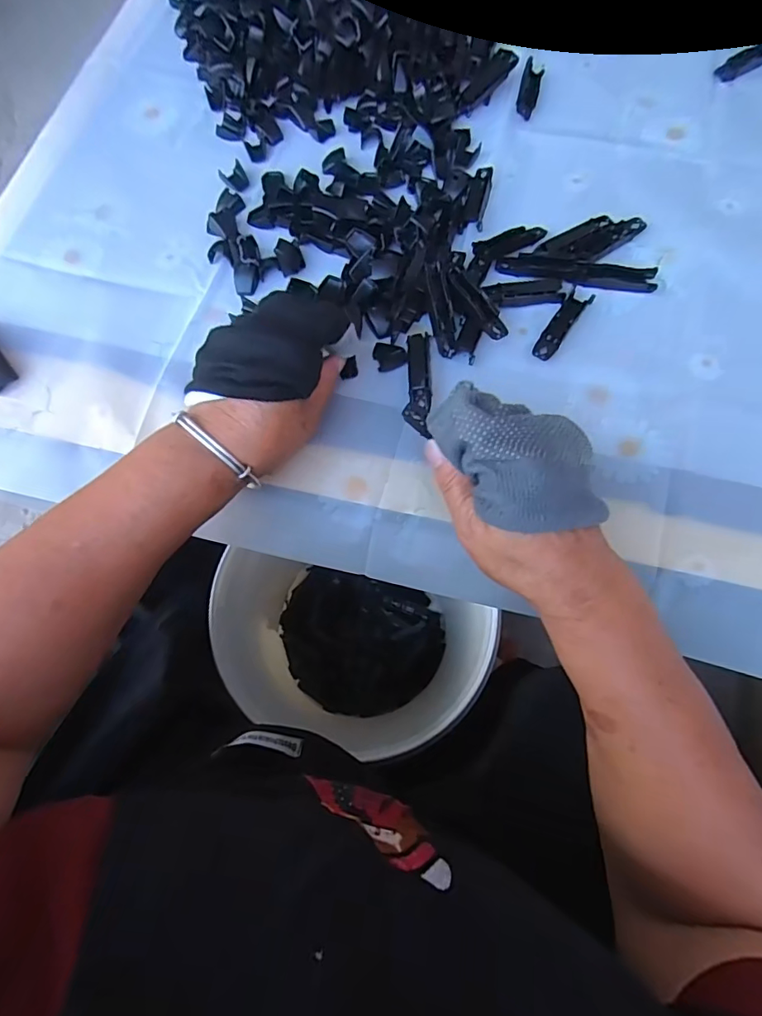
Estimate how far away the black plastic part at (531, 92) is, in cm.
44.4
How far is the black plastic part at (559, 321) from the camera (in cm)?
36.7
